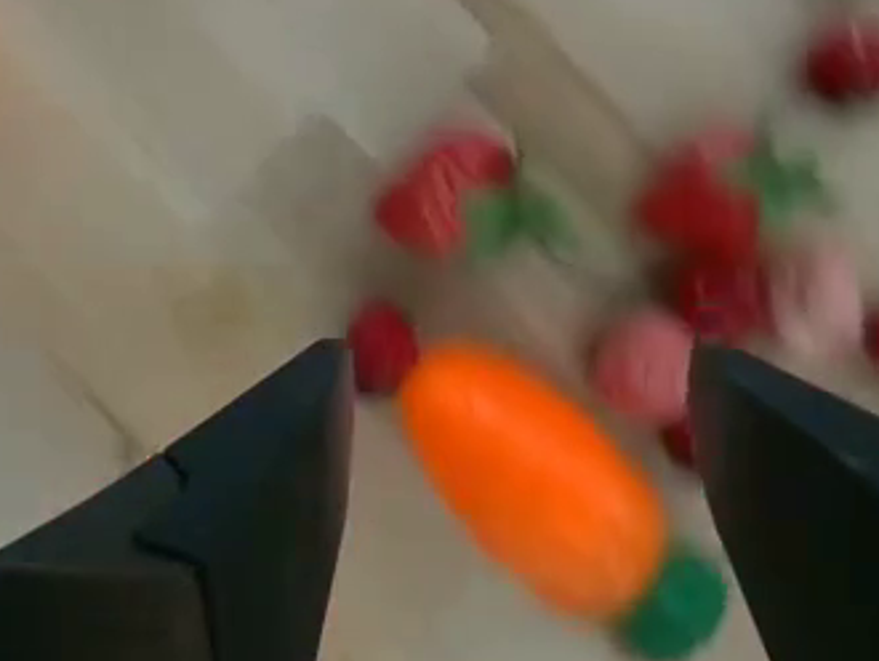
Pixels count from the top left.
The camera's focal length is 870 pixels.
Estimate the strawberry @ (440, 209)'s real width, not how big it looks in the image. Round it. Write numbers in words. three centimetres
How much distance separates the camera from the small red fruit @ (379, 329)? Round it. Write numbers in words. twenty centimetres
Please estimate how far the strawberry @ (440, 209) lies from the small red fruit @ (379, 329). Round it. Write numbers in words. three centimetres
